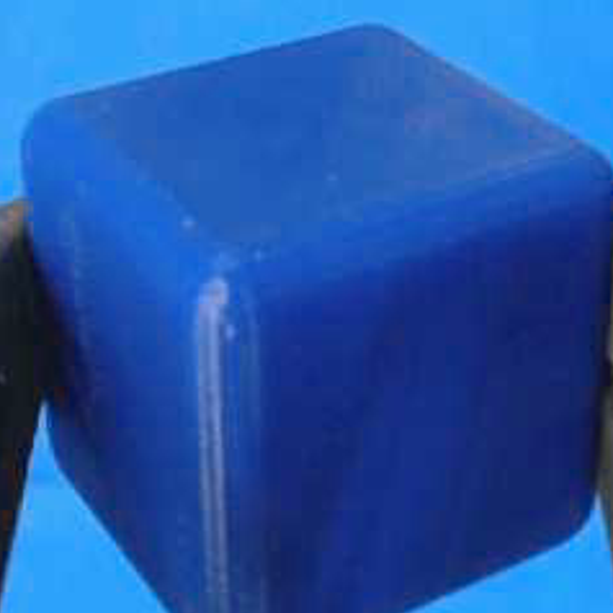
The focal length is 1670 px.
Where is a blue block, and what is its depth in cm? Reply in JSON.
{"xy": [325, 256], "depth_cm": 12.4}
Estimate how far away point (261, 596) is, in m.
0.132
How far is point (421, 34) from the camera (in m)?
0.433
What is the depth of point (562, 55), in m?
0.439
